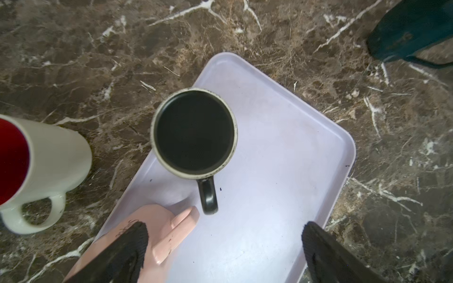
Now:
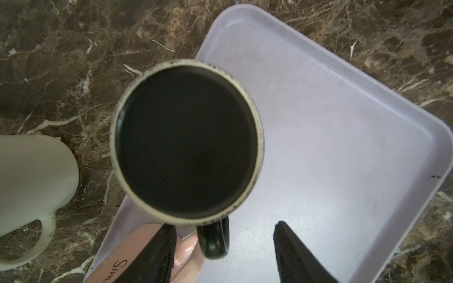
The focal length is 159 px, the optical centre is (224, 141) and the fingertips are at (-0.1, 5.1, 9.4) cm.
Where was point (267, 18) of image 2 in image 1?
[243, 62]
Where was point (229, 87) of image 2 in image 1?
[220, 103]
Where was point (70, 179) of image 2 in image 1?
[85, 164]
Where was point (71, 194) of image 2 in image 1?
[82, 178]
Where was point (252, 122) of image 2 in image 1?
[231, 119]
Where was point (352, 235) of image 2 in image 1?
[302, 209]
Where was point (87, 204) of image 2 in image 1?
[94, 189]
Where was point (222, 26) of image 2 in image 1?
[214, 63]
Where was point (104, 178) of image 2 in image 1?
[112, 166]
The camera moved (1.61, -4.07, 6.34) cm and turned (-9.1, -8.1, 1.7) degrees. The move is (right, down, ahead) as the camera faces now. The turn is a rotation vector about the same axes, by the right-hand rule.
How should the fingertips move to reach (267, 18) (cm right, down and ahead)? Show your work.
In image 1: (243, 62)
Lens distortion: small
With the camera's turn undone = (243, 62) rotated by (9.1, 8.1, -1.7) degrees = (266, 24)
Shift in y = 24 − 18 = 6 px, too small to triangulate
Depth ≈ 15.5 cm
Right of the camera ≈ 4.3 cm
Down from the camera ≈ -11.4 cm
Offset = (right, down, depth) − fingertips = (4.3, -11.4, 15.5) − (-0.1, 5.1, 9.4) = (4.4, -16.5, 6.1) cm
Is that point where the fingertips would close? no
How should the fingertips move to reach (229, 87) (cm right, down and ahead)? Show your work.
In image 1: (220, 103)
Lens distortion: small, but non-square pixels can throw off triangulation
Depth ≈ 7.8 cm
Right of the camera ≈ 0.2 cm
Down from the camera ≈ -2.5 cm
Offset = (right, down, depth) − fingertips = (0.2, -2.5, 7.8) − (-0.1, 5.1, 9.4) = (0.3, -7.6, -1.6) cm
Is that point where the fingertips would close? no
